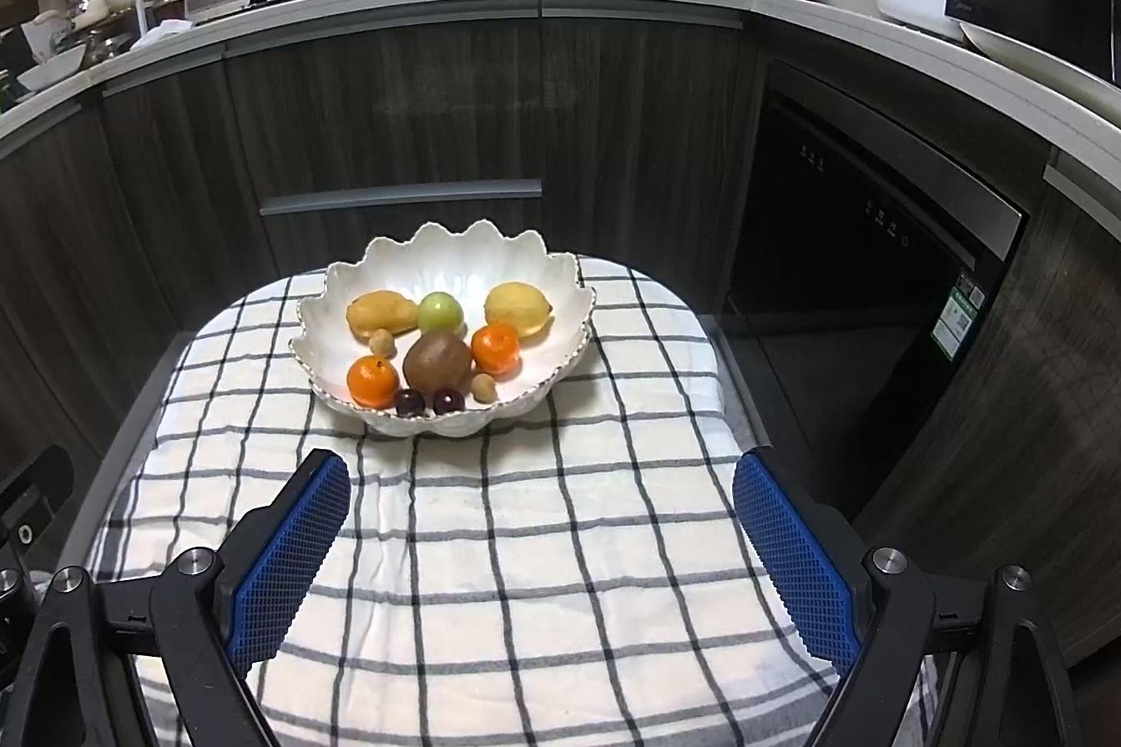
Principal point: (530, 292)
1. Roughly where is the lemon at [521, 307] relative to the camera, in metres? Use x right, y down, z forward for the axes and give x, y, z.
(-0.018, 0.001, 0.488)
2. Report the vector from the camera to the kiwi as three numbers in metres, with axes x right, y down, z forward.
(-0.088, 0.050, 0.434)
